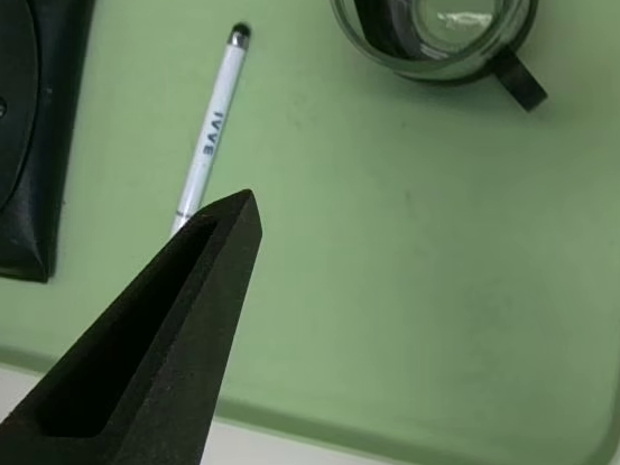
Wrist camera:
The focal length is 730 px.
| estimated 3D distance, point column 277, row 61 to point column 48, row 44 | 10.9 centimetres |
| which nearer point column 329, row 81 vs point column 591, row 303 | point column 591, row 303 |
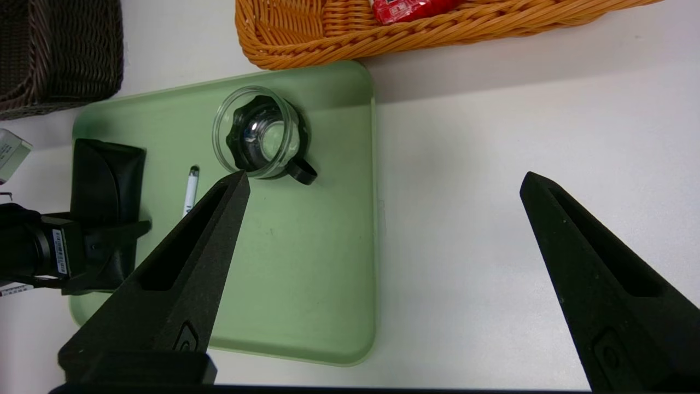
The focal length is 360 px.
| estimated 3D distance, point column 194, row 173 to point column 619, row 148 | 37.7 centimetres |
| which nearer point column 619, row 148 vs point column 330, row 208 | point column 619, row 148 |
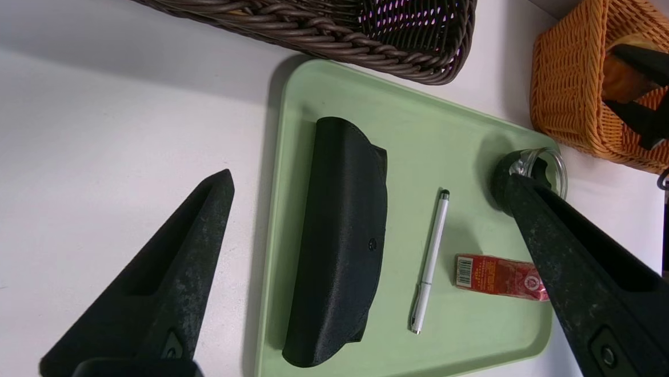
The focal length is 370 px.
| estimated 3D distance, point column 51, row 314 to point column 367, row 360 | 22.9 centimetres |
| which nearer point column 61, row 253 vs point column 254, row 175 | point column 61, row 253 |
